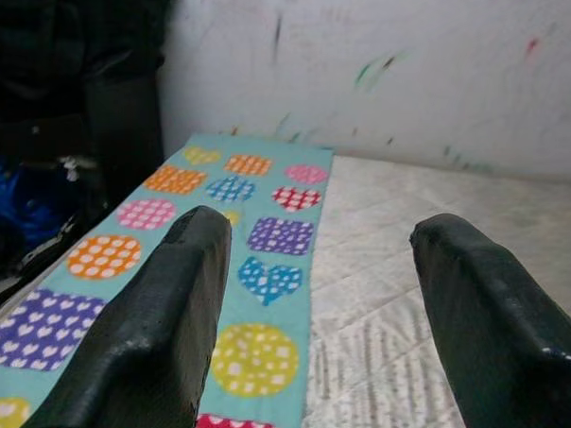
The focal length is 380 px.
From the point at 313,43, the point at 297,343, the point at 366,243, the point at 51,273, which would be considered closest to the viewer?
the point at 297,343

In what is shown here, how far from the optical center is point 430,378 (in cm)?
56.5

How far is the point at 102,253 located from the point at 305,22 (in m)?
0.897

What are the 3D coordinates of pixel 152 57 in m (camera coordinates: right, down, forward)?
(-0.375, -0.444, 1.070)

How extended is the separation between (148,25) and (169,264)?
1147mm

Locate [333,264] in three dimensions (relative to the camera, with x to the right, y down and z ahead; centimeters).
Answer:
(10.0, 10.4, 78.8)

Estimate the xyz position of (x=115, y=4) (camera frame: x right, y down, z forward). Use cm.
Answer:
(-41.4, -51.3, 92.6)

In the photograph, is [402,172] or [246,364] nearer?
[246,364]

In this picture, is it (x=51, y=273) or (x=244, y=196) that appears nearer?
(x=51, y=273)

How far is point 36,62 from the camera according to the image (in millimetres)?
936

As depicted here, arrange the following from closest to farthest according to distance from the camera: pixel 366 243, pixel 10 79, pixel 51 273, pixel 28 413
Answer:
pixel 28 413 → pixel 51 273 → pixel 366 243 → pixel 10 79

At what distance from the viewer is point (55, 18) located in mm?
898

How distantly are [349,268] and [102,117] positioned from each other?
0.789 meters

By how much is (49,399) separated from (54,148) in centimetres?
122.8

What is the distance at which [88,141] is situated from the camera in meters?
1.065

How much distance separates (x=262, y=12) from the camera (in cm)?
117.4

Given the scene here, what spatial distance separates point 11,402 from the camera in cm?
49.5

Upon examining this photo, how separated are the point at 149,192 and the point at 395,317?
2.182 ft

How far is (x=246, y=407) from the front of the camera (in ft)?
1.657

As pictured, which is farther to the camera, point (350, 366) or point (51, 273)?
point (51, 273)

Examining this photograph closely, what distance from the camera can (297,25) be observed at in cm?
117.5

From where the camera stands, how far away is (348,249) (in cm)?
83.3

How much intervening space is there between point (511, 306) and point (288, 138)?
1.315 meters
